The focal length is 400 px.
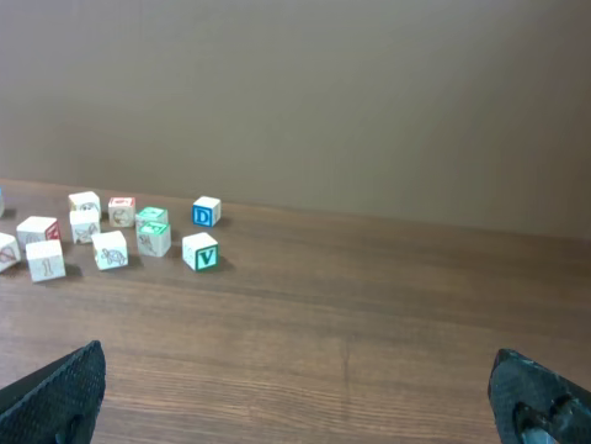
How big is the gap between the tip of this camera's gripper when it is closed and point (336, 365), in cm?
26.6

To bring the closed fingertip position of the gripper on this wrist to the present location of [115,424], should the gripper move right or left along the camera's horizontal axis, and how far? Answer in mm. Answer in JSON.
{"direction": "left", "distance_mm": 123}

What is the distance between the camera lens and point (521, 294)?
18.96 inches

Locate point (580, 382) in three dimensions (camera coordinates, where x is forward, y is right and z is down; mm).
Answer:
(356, 258, 145)

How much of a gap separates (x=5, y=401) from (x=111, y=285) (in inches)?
14.61

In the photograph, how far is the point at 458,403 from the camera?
32.1 centimetres

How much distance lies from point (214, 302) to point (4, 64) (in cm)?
46.2

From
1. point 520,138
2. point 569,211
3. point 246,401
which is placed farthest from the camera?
point 569,211

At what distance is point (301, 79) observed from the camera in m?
0.550

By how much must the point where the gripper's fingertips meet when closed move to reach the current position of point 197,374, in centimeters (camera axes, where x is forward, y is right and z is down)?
(22.4, -7.8, 8.7)

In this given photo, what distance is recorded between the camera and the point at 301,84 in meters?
0.553

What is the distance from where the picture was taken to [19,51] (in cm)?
54.0

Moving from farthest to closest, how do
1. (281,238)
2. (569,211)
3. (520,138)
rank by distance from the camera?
(569,211), (520,138), (281,238)

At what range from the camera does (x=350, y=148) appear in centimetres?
59.1

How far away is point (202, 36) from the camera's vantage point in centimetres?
52.8

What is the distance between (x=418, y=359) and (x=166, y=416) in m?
0.217

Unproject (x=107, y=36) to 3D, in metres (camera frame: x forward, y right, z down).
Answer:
(0.530, -0.251, -0.248)

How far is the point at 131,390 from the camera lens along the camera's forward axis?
0.979 feet

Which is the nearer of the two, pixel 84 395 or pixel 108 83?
pixel 84 395

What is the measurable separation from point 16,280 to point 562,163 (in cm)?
72.4

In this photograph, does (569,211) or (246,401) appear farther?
(569,211)

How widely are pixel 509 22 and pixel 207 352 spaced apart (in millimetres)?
541

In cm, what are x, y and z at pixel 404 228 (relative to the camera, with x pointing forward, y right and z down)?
(61.3, 16.7, 1.0)

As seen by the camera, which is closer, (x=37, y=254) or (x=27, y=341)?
(x=27, y=341)

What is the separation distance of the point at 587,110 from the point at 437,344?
433 millimetres

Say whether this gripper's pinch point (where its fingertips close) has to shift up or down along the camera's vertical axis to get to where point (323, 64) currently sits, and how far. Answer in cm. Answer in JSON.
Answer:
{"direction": "up", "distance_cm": 24.8}

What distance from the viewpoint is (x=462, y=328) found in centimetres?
40.9
